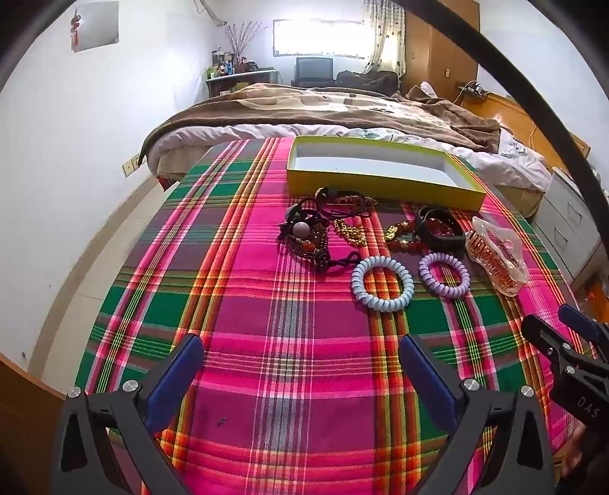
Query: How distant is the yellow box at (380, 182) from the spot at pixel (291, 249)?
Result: 13.7 cm
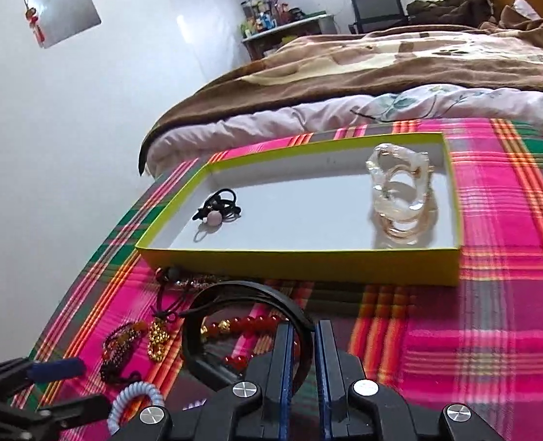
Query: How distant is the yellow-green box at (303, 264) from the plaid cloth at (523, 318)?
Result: 14.4 cm
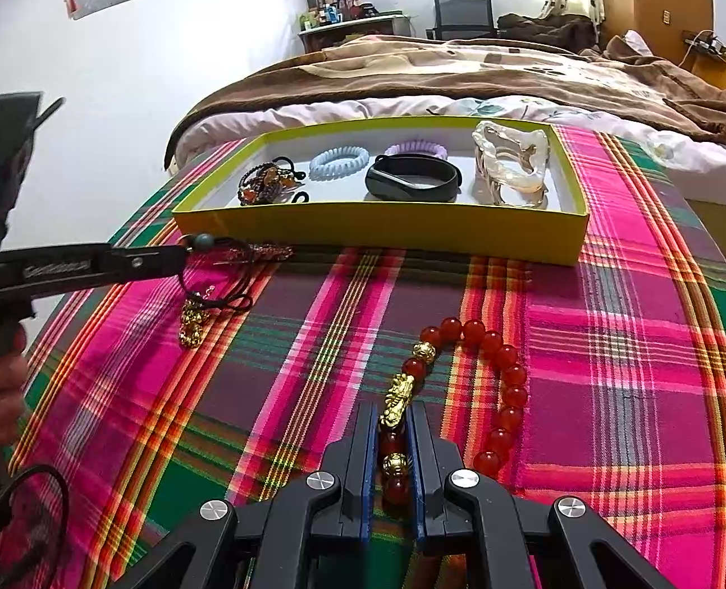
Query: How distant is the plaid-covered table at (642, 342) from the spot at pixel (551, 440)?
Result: 7.3 cm
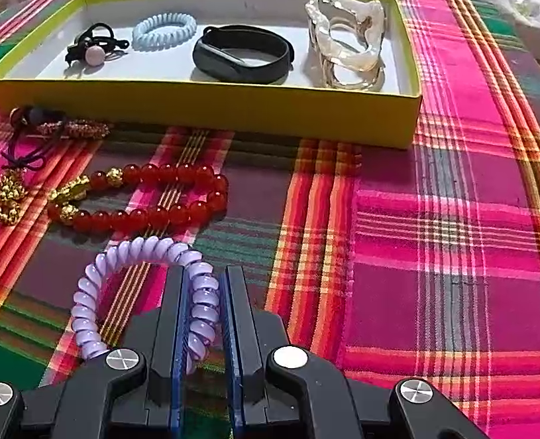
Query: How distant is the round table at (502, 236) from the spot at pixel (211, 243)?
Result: 13.8 cm
